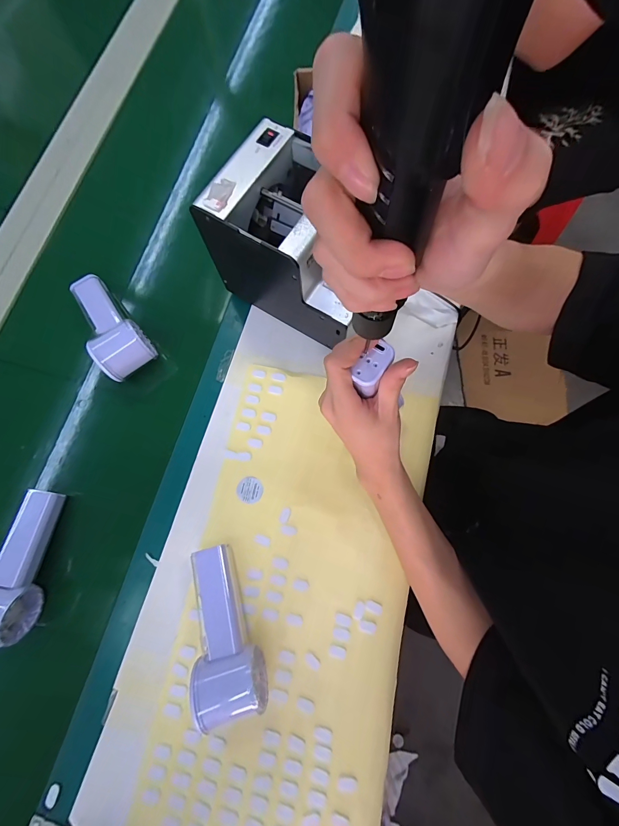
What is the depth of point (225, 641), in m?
0.307
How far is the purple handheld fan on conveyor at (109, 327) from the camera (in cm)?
43.2
